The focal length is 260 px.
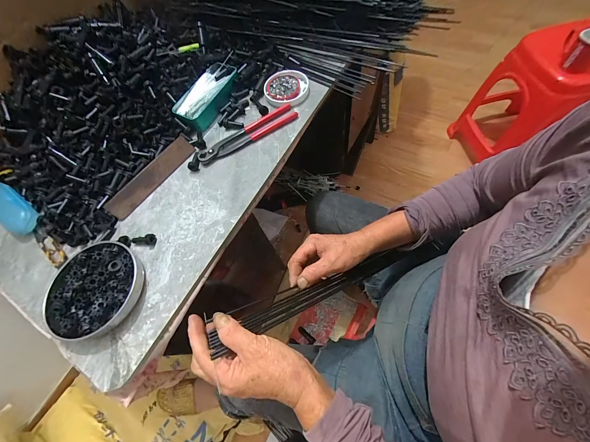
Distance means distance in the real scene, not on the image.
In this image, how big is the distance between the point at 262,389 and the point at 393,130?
1.604 metres

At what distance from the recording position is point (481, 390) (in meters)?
0.203

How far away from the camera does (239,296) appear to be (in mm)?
1178

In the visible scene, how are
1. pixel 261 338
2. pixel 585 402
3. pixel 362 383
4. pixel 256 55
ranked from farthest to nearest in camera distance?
pixel 256 55, pixel 362 383, pixel 261 338, pixel 585 402

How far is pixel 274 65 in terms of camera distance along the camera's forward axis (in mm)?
574

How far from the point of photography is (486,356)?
0.703 feet

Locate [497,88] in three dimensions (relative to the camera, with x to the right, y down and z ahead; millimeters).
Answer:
(1084, -707, 1373)

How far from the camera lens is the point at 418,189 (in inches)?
52.62

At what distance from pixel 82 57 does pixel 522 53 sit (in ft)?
4.853

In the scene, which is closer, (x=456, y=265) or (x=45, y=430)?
(x=456, y=265)

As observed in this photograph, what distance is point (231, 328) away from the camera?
0.283 m

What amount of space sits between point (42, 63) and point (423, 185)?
1441 millimetres

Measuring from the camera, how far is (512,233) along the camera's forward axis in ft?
0.759

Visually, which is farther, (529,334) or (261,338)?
(261,338)

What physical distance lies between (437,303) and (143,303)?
400mm

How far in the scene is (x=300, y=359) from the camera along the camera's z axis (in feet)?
0.890

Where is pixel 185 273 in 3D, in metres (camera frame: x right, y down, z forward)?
(-0.168, 0.080, 0.391)

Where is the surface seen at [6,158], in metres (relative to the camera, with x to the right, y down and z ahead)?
(-0.612, -0.133, 0.544)

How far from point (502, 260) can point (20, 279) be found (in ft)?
2.247

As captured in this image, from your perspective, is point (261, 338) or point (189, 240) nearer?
point (261, 338)

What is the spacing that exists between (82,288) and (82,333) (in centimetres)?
6.7

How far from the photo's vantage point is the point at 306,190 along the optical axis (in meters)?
1.335

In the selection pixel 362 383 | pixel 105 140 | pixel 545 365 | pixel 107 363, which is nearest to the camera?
pixel 545 365
